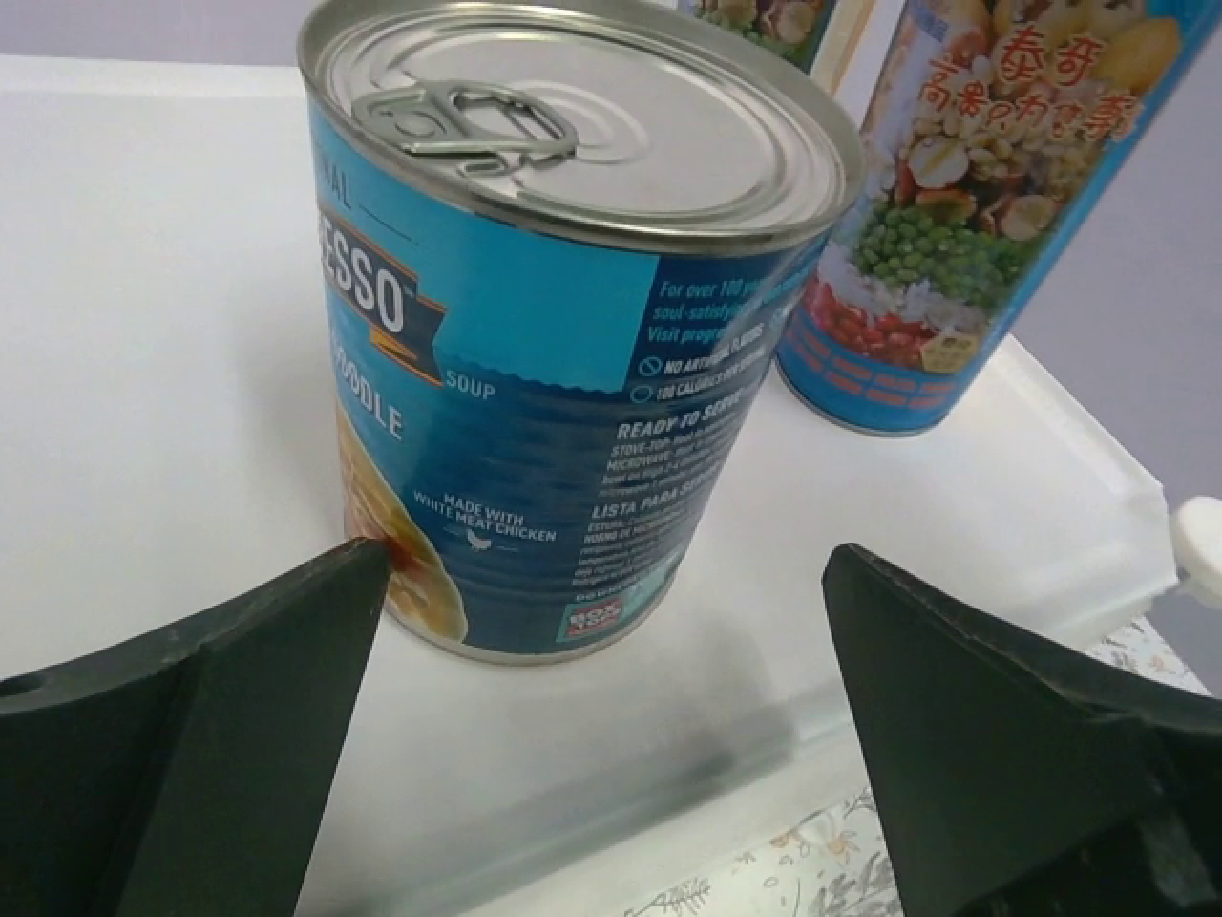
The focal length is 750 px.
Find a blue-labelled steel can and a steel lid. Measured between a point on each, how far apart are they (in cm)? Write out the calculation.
Blue-labelled steel can: at (1012, 106), depth ≈ 16.2 cm
Steel lid: at (631, 125), depth ≈ 11.3 cm
Difference across the image ≈ 8.9 cm
Depth difference = 16.2 − 11.3 = 4.9 cm
Total distance = √(difference across the image² + depth difference²) = √(8.9² + 4.9²) = 10.2 cm
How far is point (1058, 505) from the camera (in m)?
0.227
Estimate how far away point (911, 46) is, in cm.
17.0
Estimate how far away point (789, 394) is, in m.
0.244
